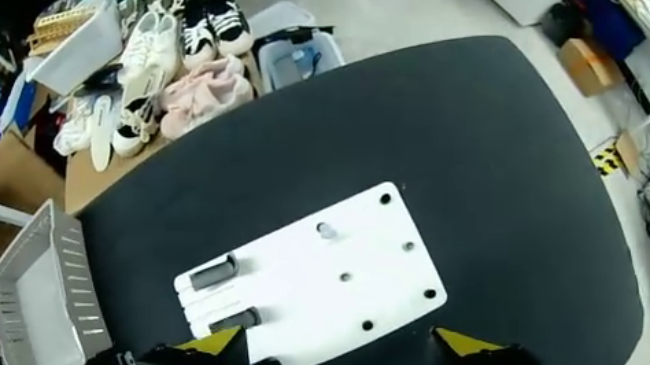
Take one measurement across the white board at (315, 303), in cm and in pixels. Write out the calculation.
True size ≈ 16.0 cm
Endpoints: (282, 228), (338, 355)
Apparent size = √((338 − 282)² + (355 − 228)²) = 139 px
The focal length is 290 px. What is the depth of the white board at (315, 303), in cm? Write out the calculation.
Distance from the camera = focal length × true size / apparent size = 290 × 16.0 / 139 = 33.4 cm
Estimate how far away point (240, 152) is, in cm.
35.7
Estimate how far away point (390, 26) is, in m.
1.323
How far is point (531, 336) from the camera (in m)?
0.314
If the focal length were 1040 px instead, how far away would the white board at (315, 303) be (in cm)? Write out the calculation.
Distance from the camera = focal length × true size / apparent size = 1040 × 16.0 / 139 = 119.7 cm
